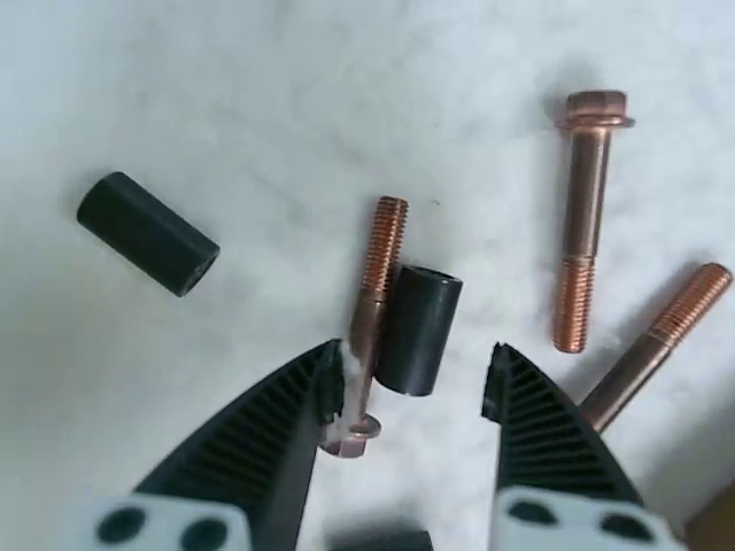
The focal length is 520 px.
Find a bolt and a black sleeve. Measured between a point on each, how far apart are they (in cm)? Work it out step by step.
Bolt: pixel (370, 301), depth ~ 14.3 cm
Black sleeve: pixel (419, 331), depth ~ 13.9 cm
Offset in the image plane ~ 1.5 cm
Depth offset = 14.3 - 13.9 = 0.4 cm
Straight-line distance = sqrt(offset in the image plane**2 + depth offset**2) = sqrt(1.5**2 + 0.4**2) = 1.6 cm
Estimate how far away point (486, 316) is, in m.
0.15
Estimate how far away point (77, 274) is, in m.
0.15
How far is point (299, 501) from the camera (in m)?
0.10
